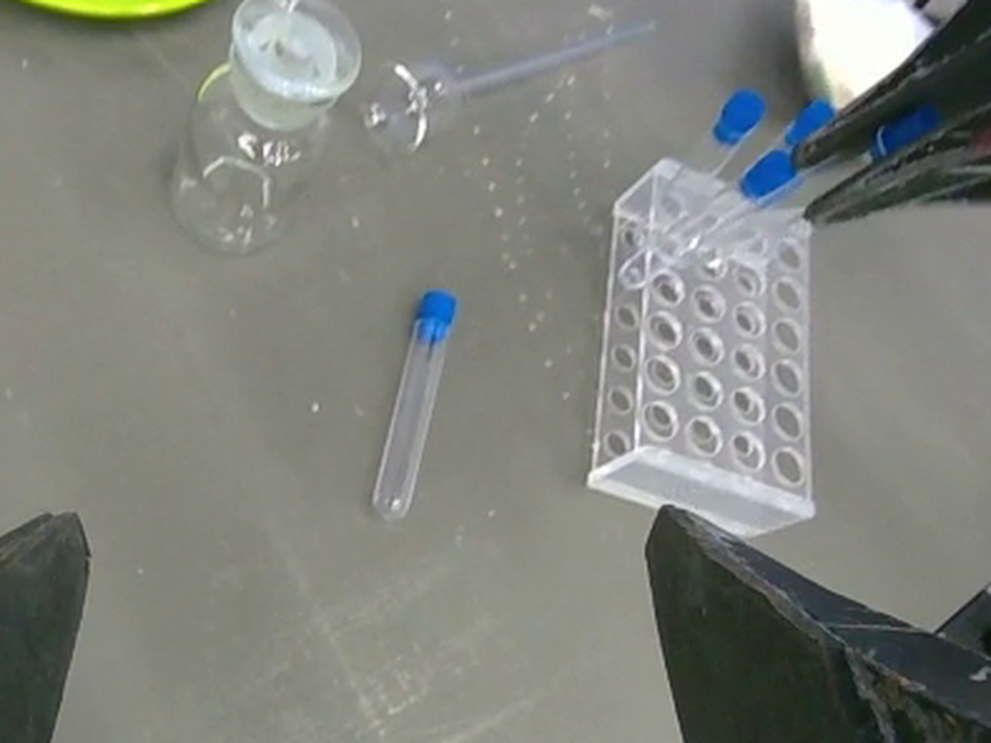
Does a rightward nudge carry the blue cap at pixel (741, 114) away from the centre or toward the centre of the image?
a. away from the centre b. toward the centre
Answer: a
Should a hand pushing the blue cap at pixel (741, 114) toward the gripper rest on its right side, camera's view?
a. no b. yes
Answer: b
